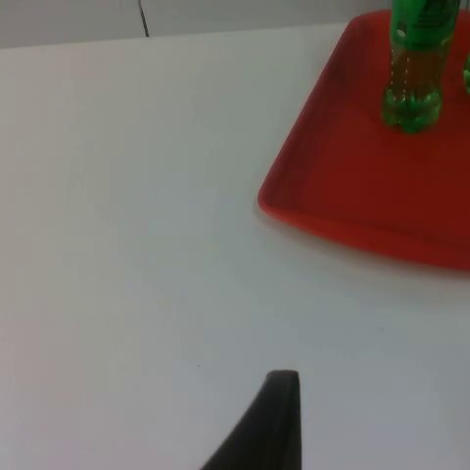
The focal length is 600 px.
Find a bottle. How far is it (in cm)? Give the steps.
Pixel: (423, 23)
Endpoints: (391, 61), (444, 67)
Size in the image = √((444 − 391)² + (67 − 61)²) = 53 px
Real size ≈ 4.9 cm
Distance from the camera = focal length × real size / size in the image = 600 × 4.9 / 53 = 55.5 cm
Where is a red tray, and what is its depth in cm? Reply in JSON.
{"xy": [460, 195], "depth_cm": 55.1}
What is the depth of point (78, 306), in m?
0.475
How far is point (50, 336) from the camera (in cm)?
45.8
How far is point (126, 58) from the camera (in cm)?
69.6
